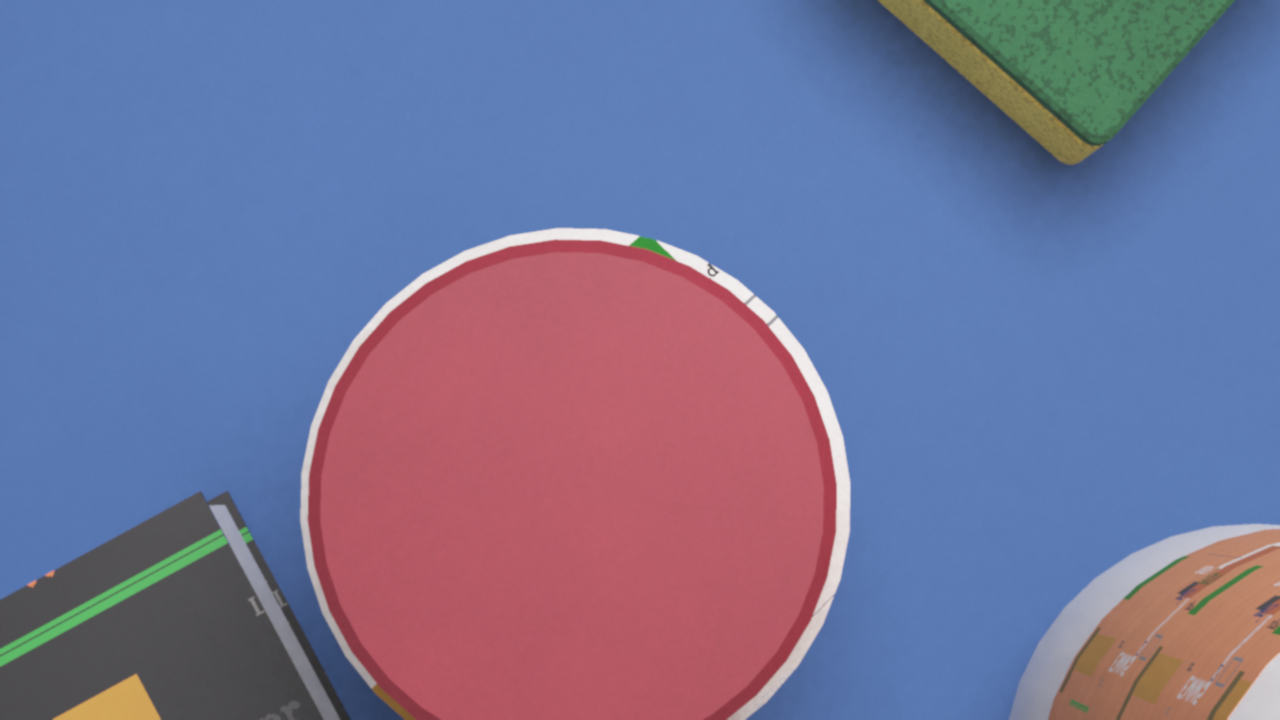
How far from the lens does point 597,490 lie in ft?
1.25

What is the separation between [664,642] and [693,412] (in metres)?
0.03

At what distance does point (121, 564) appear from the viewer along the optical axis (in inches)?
17.76

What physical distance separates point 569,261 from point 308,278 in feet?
0.37

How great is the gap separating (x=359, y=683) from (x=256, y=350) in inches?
2.43

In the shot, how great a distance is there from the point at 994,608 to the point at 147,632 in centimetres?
14.7

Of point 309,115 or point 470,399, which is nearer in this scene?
point 470,399

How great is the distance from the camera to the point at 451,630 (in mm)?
379

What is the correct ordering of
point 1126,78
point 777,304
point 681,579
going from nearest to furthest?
point 681,579 → point 1126,78 → point 777,304

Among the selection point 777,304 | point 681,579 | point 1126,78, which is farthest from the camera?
point 777,304

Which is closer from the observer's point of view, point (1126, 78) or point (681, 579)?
point (681, 579)

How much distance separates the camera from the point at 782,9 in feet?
1.60

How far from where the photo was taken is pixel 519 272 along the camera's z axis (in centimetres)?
38.1

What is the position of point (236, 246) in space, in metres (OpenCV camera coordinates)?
(-0.072, -0.020, 0.484)

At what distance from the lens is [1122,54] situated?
0.45 m

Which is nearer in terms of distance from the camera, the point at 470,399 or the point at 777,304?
the point at 470,399

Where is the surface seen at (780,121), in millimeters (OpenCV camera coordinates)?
(25, -43, 485)

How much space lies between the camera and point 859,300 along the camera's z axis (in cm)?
48.4

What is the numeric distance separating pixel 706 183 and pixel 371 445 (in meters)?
0.12

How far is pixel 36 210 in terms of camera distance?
1.590 feet

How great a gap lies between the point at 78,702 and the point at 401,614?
95 millimetres

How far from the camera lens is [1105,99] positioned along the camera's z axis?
1.484ft

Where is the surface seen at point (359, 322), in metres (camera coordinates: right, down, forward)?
(-0.050, -0.007, 0.484)
